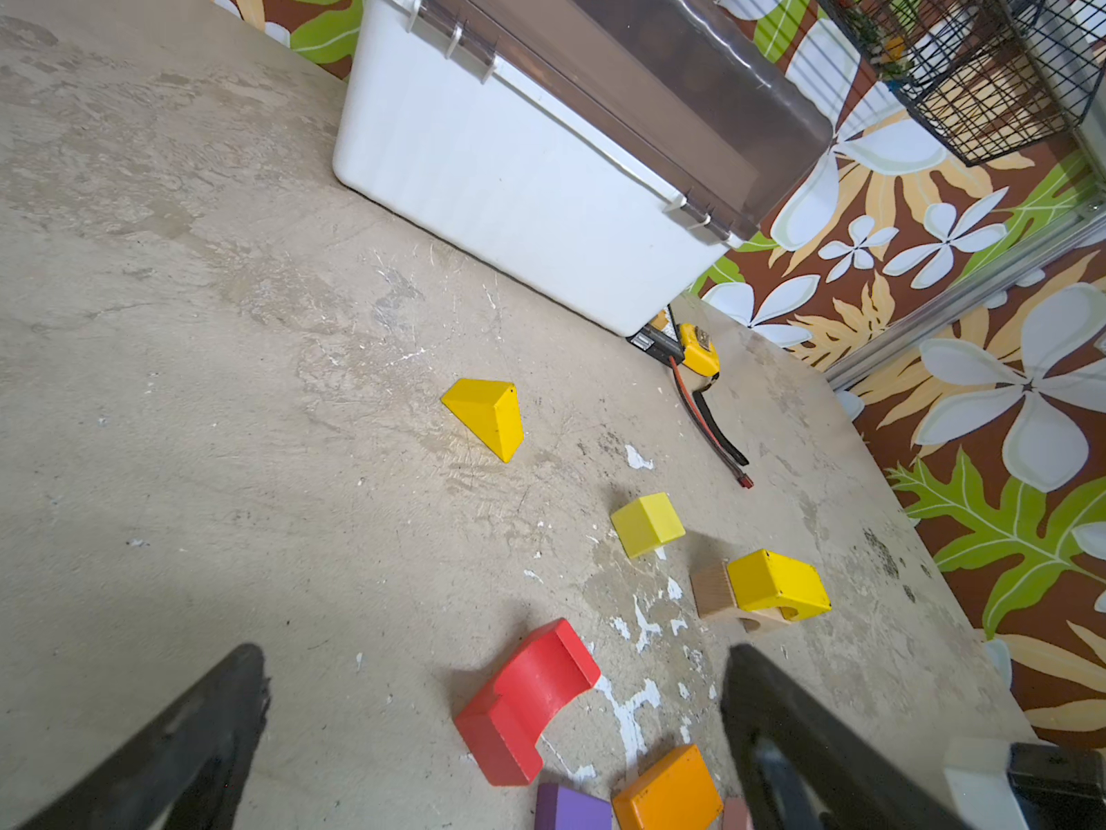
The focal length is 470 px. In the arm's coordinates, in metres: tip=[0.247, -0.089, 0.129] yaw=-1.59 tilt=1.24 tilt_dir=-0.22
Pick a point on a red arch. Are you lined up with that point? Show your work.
Red arch: pixel (527, 701)
Where the gripper would land if it went straight down: (319, 755)
Error right in the picture: about 0.087 m
Error up in the picture: about 0.022 m
Picture right, in the arm's axes = (cos(yaw), sin(yaw)) = (cos(-1.59), sin(-1.59)) = (-0.019, -1.000)
Picture up, in the arm's axes = (-sin(yaw), cos(yaw)) = (1.000, -0.019)
Move = error right * picture right + error up * picture up = 0.087 * (-0.019, -1.000) + 0.022 * (1.000, -0.019) = (0.020, -0.087) m
Goal = tip + move = (0.247, -0.089) + (0.020, -0.087) = (0.267, -0.176) m
Distance to move = sqrt(0.020^2 + (-0.087)^2) = 0.089 m
Lined up (within 0.02 m)? 0.089 >= 0.02, so no
